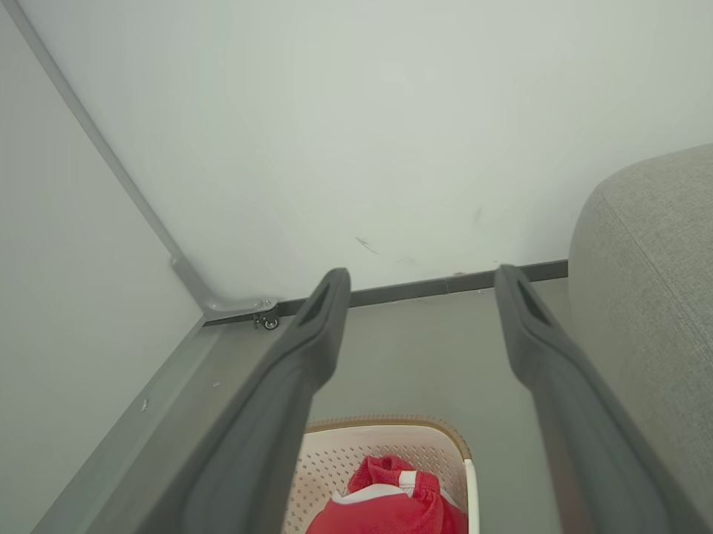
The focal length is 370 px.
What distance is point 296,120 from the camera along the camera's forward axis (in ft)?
2.429

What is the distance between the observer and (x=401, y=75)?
0.647 metres

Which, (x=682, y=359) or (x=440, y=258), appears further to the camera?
(x=440, y=258)

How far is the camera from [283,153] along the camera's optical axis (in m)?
0.784

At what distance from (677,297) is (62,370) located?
3.012 feet

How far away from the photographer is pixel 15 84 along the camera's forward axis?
0.764 meters

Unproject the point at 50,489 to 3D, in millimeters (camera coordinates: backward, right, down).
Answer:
(-633, -518, 377)

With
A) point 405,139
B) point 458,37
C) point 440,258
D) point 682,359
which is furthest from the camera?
point 440,258

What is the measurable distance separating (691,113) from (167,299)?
113.4cm

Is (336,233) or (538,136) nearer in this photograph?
(538,136)

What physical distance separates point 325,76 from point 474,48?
258mm

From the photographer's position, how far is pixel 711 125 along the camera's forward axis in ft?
1.777

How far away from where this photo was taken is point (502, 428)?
0.555 metres

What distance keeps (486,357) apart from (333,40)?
63.1 cm

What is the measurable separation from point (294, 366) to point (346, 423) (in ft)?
1.470

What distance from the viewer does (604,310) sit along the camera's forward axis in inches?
13.48

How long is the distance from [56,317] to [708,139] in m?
1.200

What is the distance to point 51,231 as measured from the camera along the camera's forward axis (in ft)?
2.494

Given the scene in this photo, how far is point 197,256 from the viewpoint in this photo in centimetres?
100.2

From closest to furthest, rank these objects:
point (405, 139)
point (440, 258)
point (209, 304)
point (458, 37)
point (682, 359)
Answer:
1. point (682, 359)
2. point (458, 37)
3. point (405, 139)
4. point (440, 258)
5. point (209, 304)

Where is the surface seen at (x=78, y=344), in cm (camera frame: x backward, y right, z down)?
(-74.4, -52.6, 14.9)

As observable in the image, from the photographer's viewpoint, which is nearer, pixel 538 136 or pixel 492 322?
pixel 538 136

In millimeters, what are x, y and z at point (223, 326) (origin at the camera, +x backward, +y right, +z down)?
(-1090, -374, 173)
